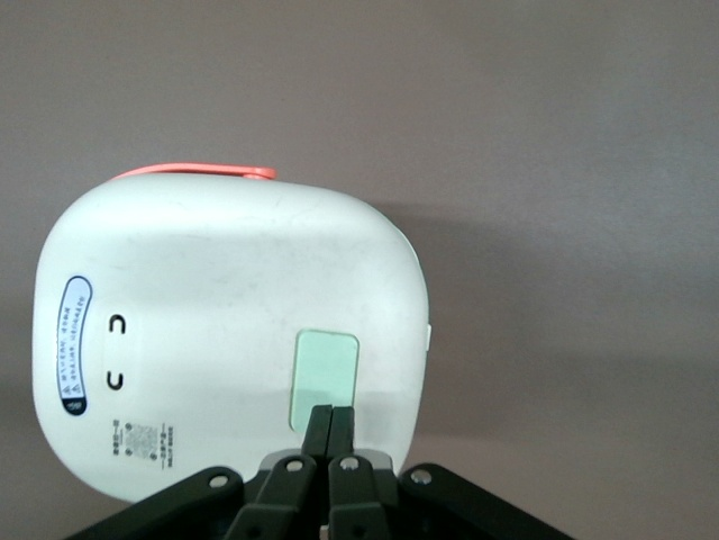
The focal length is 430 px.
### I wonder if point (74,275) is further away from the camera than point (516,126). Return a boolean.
False

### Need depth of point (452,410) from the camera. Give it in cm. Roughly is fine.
36 centimeters.

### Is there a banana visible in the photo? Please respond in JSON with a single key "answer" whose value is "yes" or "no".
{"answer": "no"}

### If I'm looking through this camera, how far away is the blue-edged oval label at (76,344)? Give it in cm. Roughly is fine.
19 centimeters.

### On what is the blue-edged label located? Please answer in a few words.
On the white rounded device

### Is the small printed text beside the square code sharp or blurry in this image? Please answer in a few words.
Blurry and hard to read

